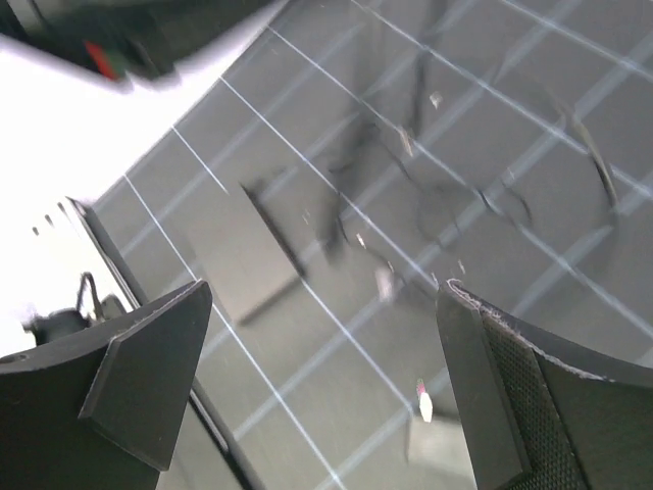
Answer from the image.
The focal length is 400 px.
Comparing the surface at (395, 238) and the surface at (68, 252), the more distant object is the surface at (68, 252).
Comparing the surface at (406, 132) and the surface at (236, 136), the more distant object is the surface at (236, 136).
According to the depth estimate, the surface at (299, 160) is 54 cm from the camera.
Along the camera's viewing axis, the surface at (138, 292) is 56 cm out.
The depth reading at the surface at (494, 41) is 49 cm.
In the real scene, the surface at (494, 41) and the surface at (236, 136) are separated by 37 cm, point to point.
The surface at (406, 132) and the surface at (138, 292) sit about 42 cm from each other.
